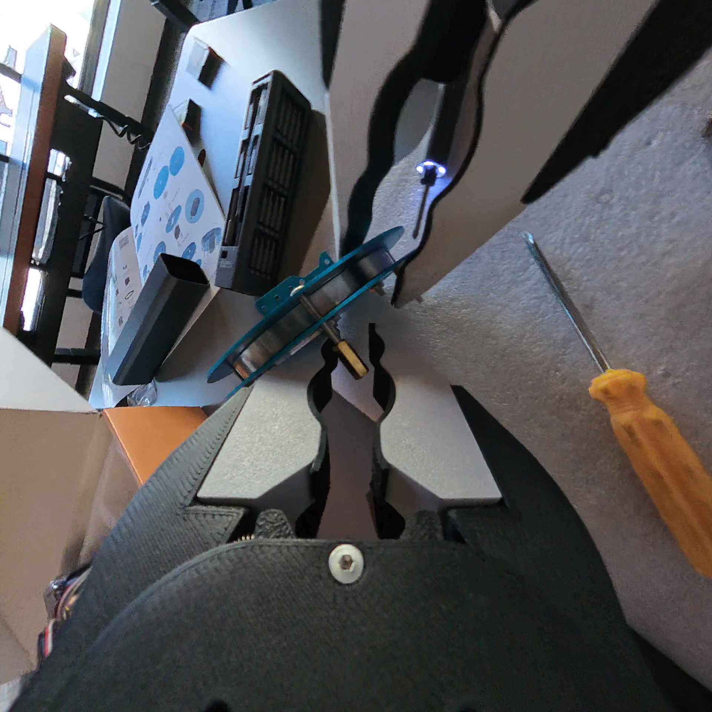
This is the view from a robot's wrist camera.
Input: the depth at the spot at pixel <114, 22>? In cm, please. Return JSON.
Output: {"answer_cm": 205.3}
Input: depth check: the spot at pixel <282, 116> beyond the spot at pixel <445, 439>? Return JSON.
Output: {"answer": true}
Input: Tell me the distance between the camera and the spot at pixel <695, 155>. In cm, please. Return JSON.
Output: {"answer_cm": 11.6}
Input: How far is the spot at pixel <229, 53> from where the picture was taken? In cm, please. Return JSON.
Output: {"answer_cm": 35.1}
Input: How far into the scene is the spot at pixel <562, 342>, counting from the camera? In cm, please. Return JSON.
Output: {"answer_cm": 13.8}
